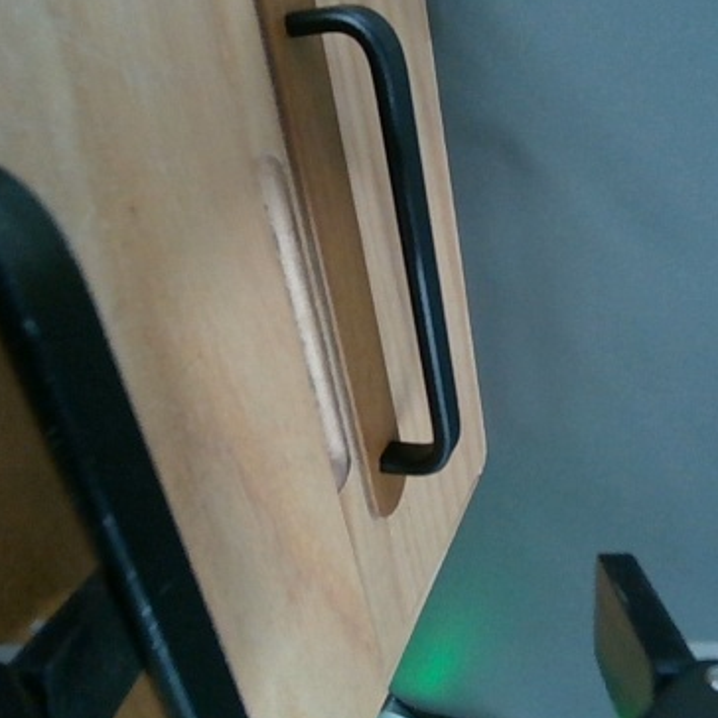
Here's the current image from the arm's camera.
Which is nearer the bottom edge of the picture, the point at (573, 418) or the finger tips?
The finger tips

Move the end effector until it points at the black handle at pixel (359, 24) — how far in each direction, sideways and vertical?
Left 6 millimeters, then up 126 millimeters

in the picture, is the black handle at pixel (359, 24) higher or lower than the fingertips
Higher

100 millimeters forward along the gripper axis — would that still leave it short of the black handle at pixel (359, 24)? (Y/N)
N

